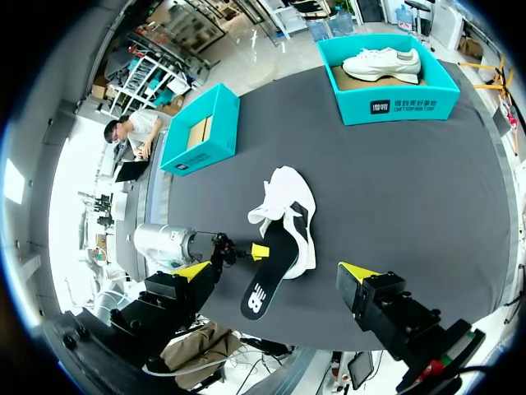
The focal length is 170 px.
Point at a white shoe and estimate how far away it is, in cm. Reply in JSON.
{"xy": [289, 199], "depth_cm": 41.2}
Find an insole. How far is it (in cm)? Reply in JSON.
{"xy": [273, 267], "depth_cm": 35.3}
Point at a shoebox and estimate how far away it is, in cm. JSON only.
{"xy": [201, 136], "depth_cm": 74.8}
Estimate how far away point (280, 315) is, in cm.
43.9
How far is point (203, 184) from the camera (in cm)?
68.2
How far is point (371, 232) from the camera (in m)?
0.374
